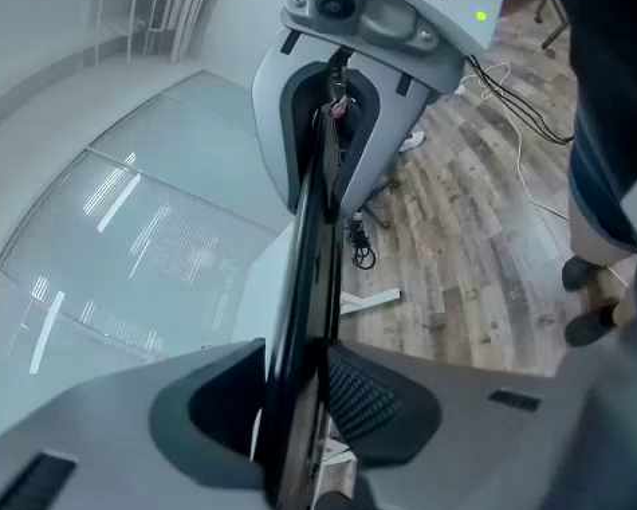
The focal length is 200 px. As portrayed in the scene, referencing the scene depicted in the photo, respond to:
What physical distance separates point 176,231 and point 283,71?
1274 millimetres

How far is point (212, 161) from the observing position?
4.511 feet

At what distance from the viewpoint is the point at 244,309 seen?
1062 mm

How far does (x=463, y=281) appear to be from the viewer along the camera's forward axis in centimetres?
90.2

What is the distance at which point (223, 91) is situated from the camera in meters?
1.784

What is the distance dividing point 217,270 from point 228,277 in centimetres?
7.8

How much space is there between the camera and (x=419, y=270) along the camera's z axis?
1134 millimetres

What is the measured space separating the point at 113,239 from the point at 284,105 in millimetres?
1307

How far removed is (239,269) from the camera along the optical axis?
1225 mm

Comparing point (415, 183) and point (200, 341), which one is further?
point (415, 183)

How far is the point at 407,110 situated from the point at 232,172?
1654 millimetres

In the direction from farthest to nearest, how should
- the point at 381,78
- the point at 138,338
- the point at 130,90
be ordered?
1. the point at 130,90
2. the point at 138,338
3. the point at 381,78

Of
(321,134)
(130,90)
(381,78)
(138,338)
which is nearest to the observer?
(381,78)

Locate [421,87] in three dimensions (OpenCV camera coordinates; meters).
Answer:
(0.062, -0.092, 0.089)

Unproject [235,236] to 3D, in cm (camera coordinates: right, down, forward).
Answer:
(-56.0, -11.9, 128.3)

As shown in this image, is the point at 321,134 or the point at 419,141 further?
the point at 419,141

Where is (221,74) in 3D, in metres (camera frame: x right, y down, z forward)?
(-1.204, -2.405, 1.888)

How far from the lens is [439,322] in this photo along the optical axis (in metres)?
0.928

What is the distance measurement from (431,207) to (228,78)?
2.864 m

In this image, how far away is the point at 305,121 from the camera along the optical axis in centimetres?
12.1

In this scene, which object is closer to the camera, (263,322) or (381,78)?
(381,78)

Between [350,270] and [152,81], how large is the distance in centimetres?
274.4

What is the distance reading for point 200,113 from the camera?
4.827ft
